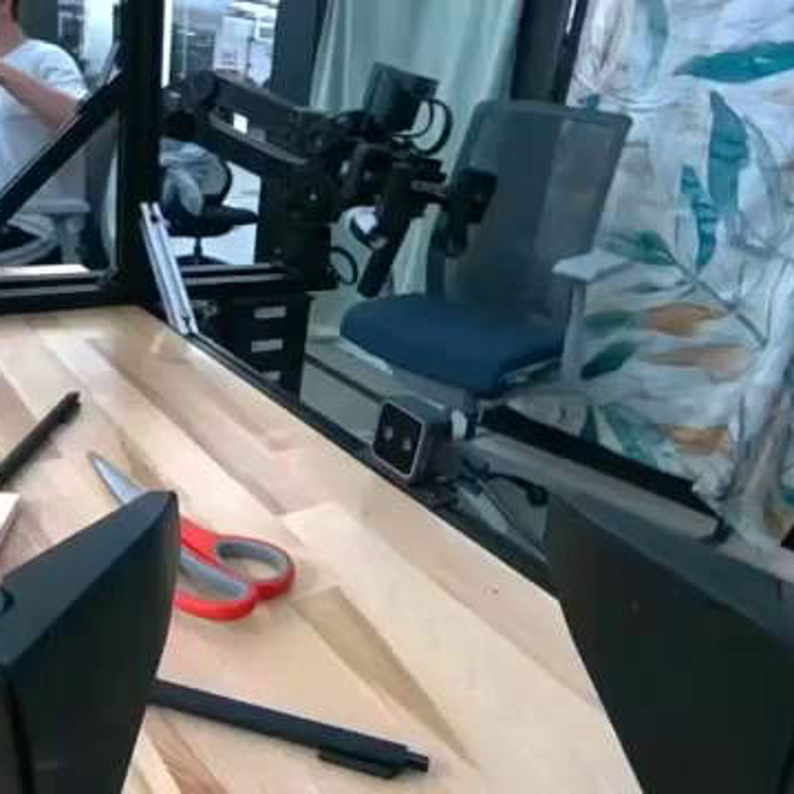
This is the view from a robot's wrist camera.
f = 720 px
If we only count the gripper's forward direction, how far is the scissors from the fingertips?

21 centimetres

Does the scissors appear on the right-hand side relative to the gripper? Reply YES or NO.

NO

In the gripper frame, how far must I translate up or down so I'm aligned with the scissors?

down: 16 centimetres

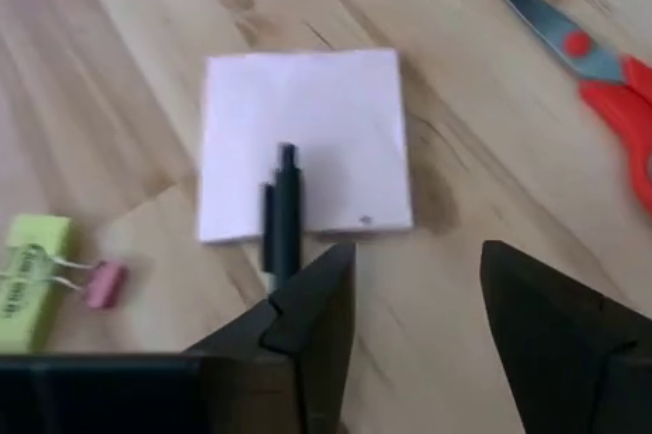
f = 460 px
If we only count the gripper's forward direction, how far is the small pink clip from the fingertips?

4 centimetres

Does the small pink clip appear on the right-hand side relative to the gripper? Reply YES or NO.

NO

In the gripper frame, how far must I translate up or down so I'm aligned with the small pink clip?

down: 3 centimetres

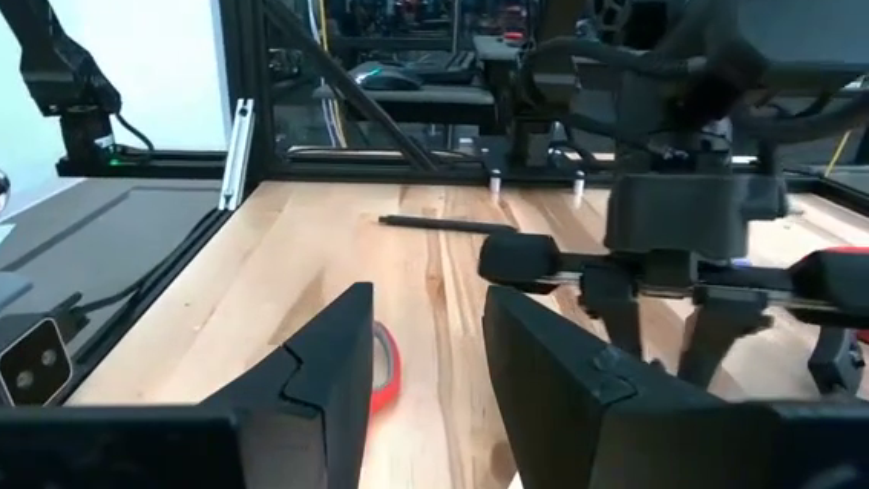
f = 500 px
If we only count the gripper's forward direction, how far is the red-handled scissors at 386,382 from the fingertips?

15 centimetres

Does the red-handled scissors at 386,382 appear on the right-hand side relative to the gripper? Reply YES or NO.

NO

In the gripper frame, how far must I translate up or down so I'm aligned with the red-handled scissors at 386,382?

down: 14 centimetres

